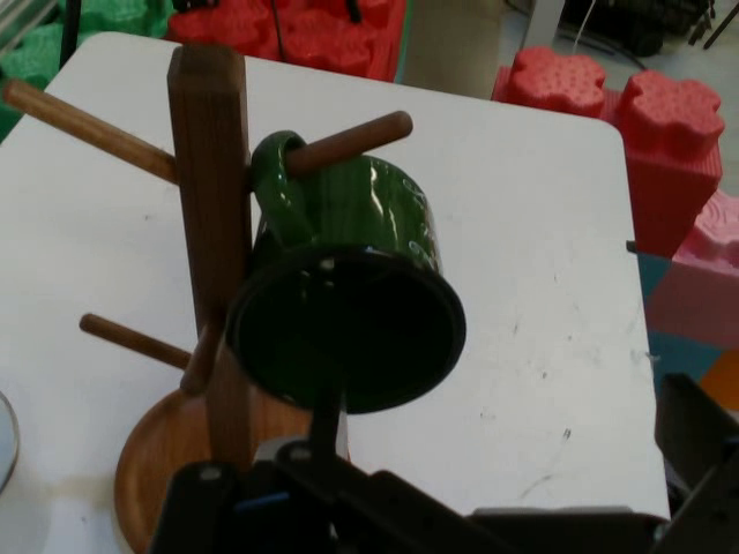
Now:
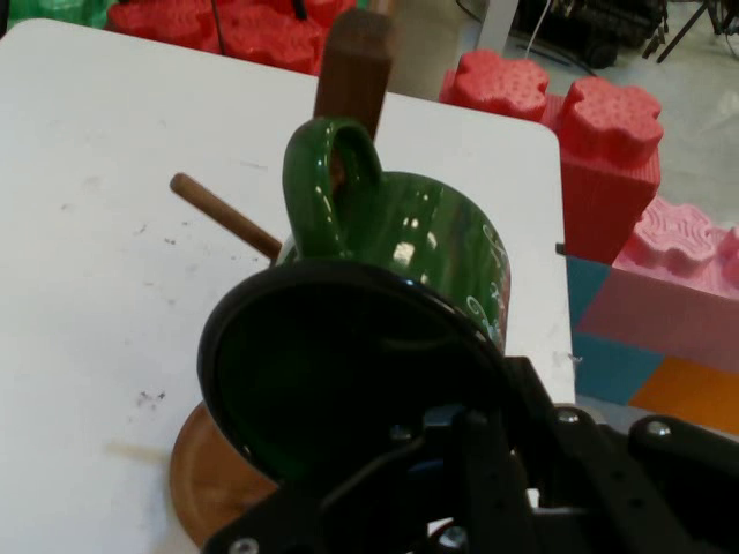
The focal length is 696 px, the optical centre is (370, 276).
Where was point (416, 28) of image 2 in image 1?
[457, 22]
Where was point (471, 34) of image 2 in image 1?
[514, 26]
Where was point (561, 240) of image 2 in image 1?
[632, 238]
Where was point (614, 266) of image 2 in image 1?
[674, 259]
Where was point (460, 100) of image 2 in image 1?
[515, 98]
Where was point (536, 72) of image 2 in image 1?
[592, 67]
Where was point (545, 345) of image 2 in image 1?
[622, 343]
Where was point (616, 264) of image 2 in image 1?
[676, 258]
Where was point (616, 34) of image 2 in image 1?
[661, 21]
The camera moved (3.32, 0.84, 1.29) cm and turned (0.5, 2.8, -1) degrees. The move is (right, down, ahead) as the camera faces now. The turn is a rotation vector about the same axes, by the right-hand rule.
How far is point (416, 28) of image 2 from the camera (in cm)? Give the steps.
In image 1: (457, 22)
Lens distortion: small
With the camera's turn undone = (457, 22) rotated by (-0.5, -2.8, 1) degrees = (427, 31)
Disparity in x = 427 - 416 = 11 px
Pixels from centre = 427 - 370 = 57 px
Depth = (focal length * move right - pixels from centre * move ahead) / disparity = (696 * 3.32 - 57 * 1.29) / 11 = (2310.72 - 73.53) / 11 = 2237.19 / 11 = 203.4 cm
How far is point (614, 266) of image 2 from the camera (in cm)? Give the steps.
In image 1: (674, 259)
Lens distortion: small
With the camera's turn undone = (674, 259) rotated by (-0.5, -2.8, 1) degrees = (634, 270)
Disparity in x = 634 - 614 = 20 px
Pixels from centre = 634 - 370 = 264 px
Depth = (focal length * move right - pixels from centre * move ahead) / disparity = (696 * 3.32 - 264 * 1.29) / 20 = (2310.72 - 340.56) / 20 = 1970.16 / 20 = 98.5 cm
